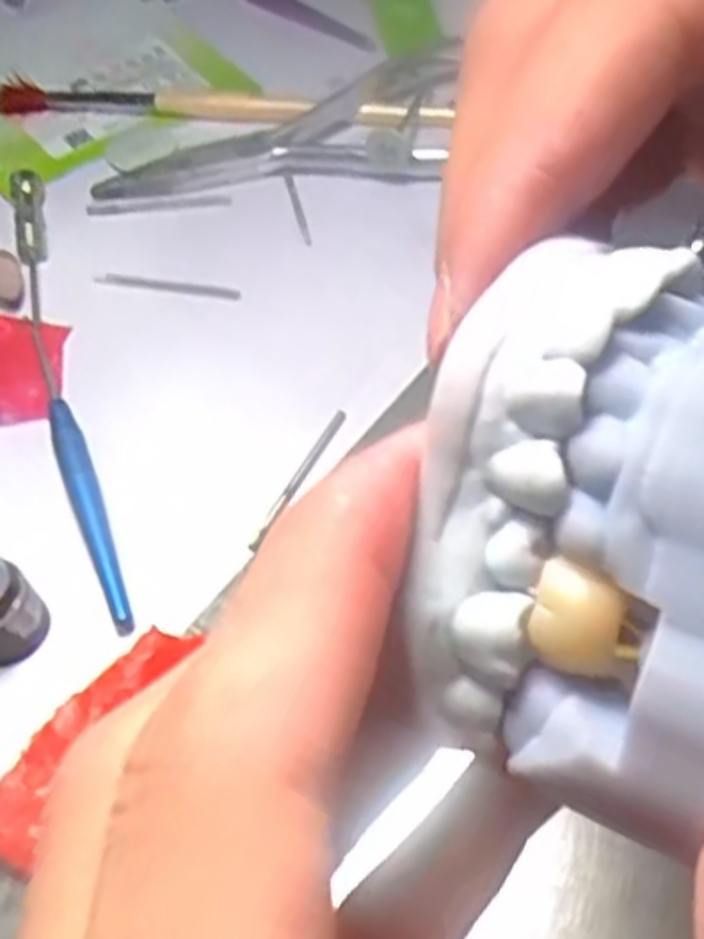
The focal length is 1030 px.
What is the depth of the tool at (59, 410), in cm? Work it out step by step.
Edges: (20, 171), (116, 631)
True size across the line of sight: about 12.5 cm
Size in the image = sqrt((116 - 20)^2 + (631 - 171)^2) = 470 px
Distance = focal length * true size / size in the image = 1030 * 12.5 / 470 = 27.4 cm
